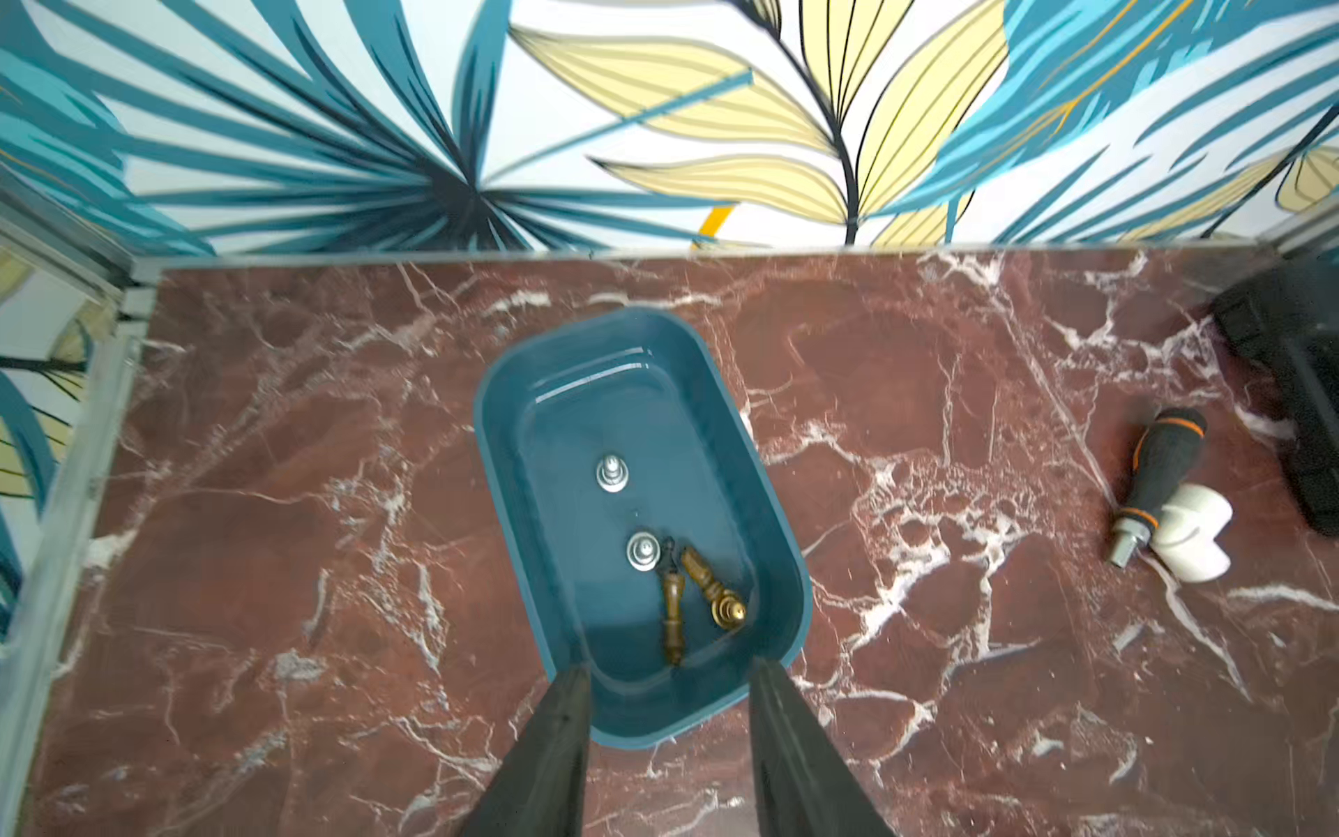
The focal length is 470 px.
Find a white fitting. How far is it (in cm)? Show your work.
Location: (1197, 513)
Endpoints: (1180, 579), (1213, 491)
Span in pixels = sqrt((1213 - 1180)**2 + (579 - 491)**2) = 94 px
Physical span ~ 7.2 cm
Depth = focal length * physical span / span in pixels = 470 * 7.2 / 94 = 36.0 cm
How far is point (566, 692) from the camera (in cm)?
8.3
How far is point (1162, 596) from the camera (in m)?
0.38
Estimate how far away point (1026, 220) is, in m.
0.48
